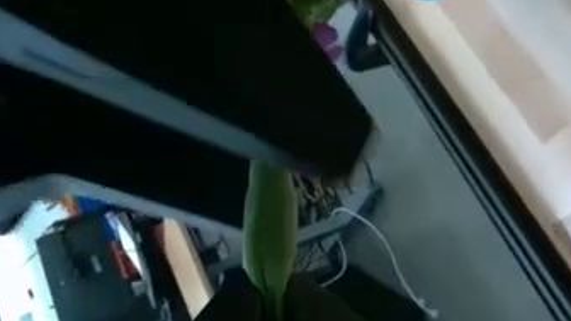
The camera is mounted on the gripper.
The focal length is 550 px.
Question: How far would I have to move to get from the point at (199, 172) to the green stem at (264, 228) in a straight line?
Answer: About 0.037 metres.

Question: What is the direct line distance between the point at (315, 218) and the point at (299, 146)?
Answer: About 3.032 metres.

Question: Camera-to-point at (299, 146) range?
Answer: About 0.080 metres.

